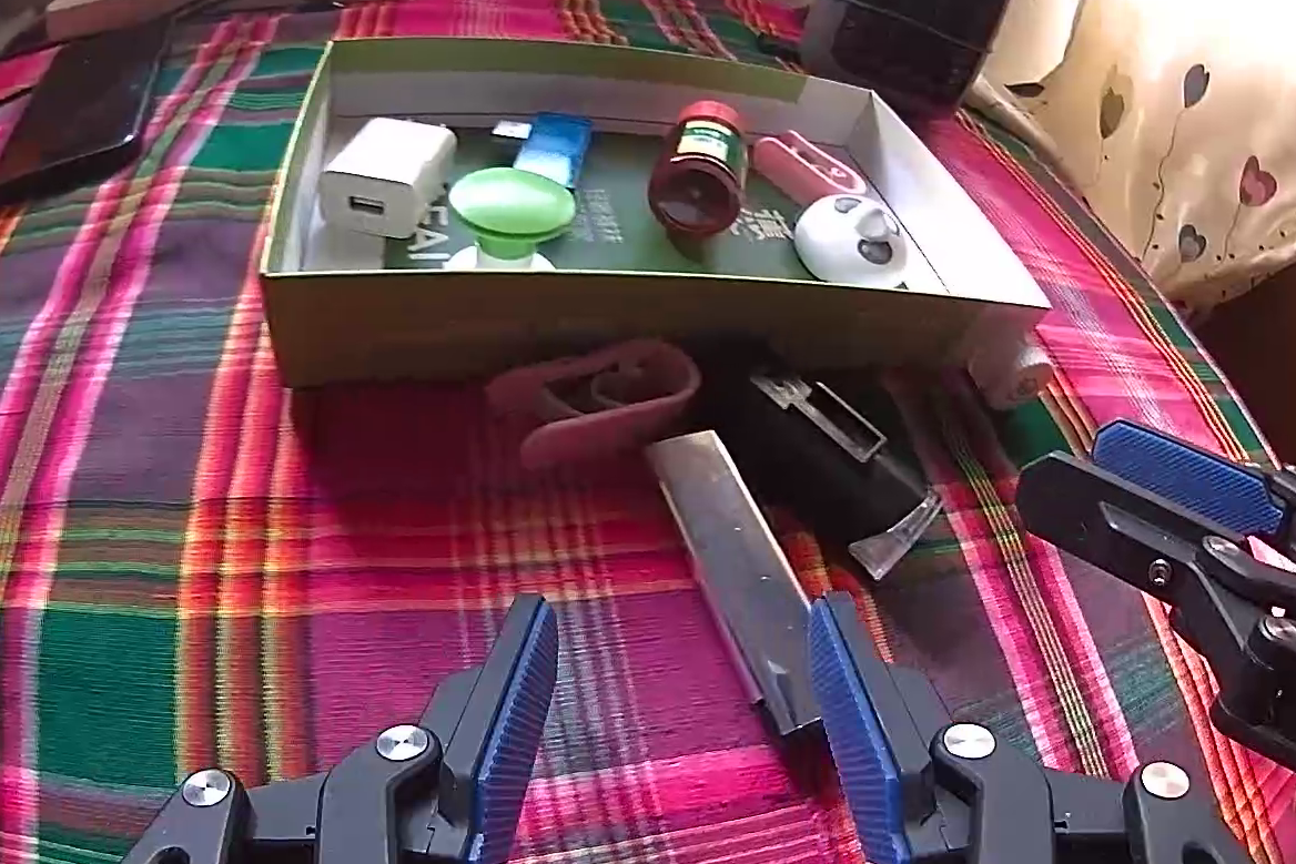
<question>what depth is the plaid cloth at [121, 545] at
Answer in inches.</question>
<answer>4.5 in</answer>
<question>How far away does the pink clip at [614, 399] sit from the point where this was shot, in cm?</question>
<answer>16.5 cm</answer>
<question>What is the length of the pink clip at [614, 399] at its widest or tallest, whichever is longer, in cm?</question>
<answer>4.2 cm</answer>
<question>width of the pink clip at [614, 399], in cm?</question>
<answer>2.5 cm</answer>
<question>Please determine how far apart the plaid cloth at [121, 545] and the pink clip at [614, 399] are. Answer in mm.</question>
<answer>125 mm</answer>
